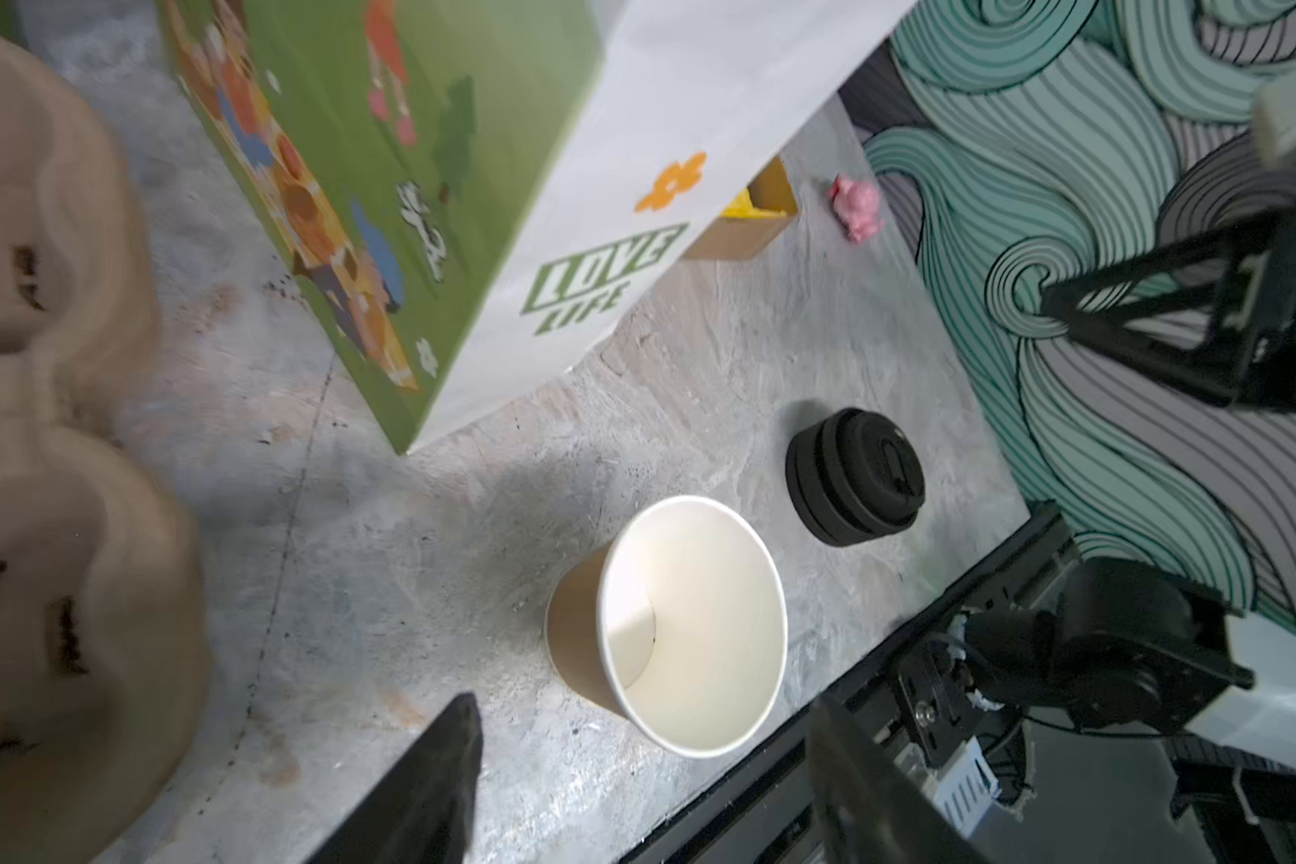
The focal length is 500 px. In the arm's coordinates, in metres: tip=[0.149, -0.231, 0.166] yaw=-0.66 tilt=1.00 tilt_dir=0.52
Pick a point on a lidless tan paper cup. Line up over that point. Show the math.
Lidless tan paper cup: at (666, 622)
Spot straight below the gripper: (450, 694)
Offset right in the picture ≈ 0.104 m
Offset up in the picture ≈ 0.030 m
Picture right, in the arm's axes = (cos(yaw), sin(yaw)) = (cos(-0.66), sin(-0.66)) = (0.790, -0.613)
Picture up, in the arm's axes = (-sin(yaw), cos(yaw)) = (0.613, 0.790)
Move = offset right * picture right + offset up * picture up = 0.104 * (0.790, -0.613) + 0.030 * (0.613, 0.790) = (0.101, -0.040) m
New position = tip + move = (0.149, -0.231) + (0.101, -0.040) = (0.250, -0.271) m
Distance to move = sqrt(0.101^2 + (-0.040)^2) = 0.109 m
Lined up already (within 0.02 m)? 0.109 >= 0.02, so no
